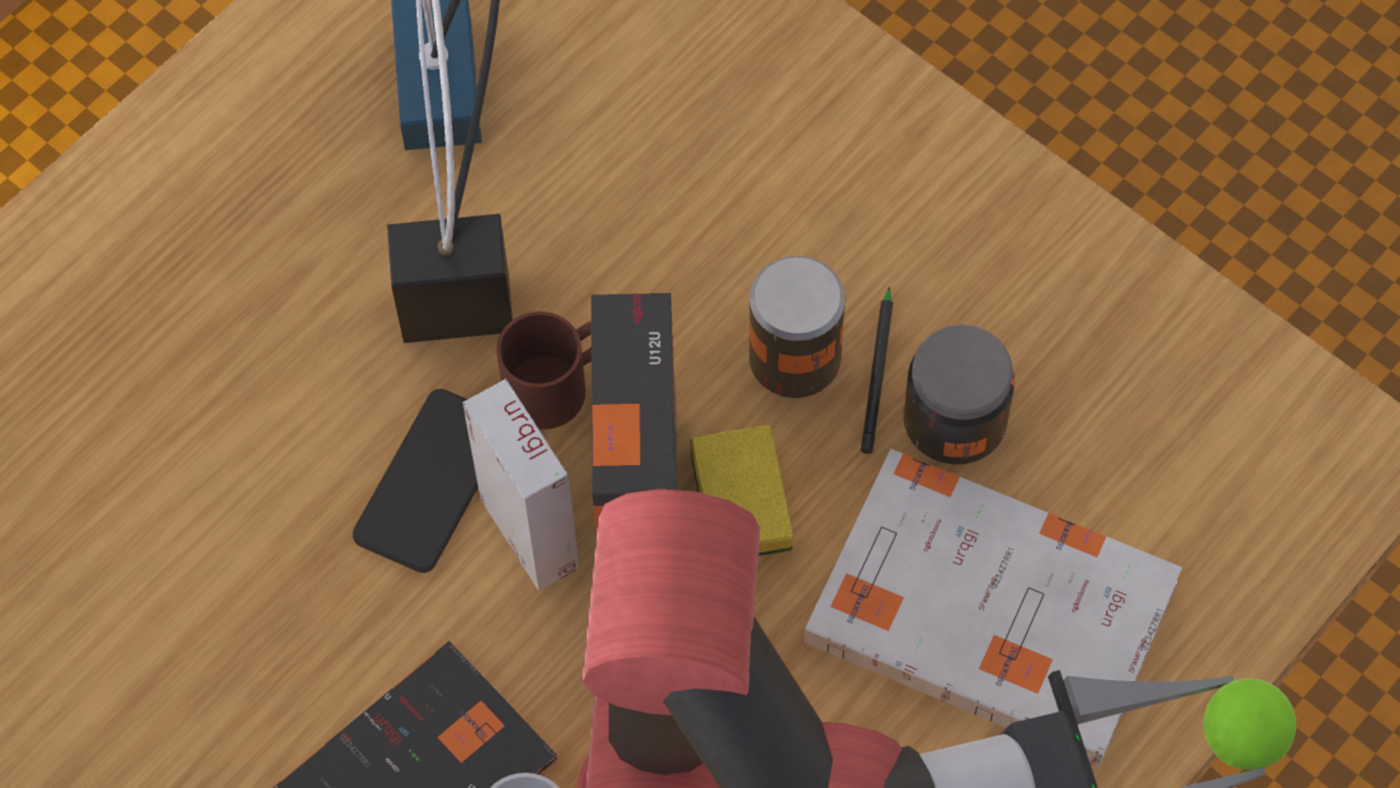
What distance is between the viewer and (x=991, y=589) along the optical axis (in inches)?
90.59

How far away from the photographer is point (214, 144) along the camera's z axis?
8.251 feet

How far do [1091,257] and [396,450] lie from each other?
586mm

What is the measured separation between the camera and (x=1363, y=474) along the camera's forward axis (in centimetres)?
237.1

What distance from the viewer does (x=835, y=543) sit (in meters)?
2.350

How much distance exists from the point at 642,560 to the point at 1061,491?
0.612 m

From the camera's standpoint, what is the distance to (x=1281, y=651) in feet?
7.568

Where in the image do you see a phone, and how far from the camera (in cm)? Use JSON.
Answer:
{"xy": [422, 488], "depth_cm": 236.6}

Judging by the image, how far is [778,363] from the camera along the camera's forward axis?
2.352m

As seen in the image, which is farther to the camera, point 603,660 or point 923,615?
point 923,615

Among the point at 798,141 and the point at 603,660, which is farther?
the point at 798,141

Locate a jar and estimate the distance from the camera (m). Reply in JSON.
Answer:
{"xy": [958, 394], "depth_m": 2.301}

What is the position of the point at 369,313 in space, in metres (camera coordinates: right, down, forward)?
(-0.268, -0.065, 2.443)

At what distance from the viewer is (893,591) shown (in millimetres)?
2301

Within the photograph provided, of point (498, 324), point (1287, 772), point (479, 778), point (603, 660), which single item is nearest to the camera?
point (603, 660)

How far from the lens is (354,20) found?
2.567m

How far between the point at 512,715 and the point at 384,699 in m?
0.099

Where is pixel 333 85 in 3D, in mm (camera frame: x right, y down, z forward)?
(-309, -260, 2539)

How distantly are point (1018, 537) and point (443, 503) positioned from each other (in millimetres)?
449
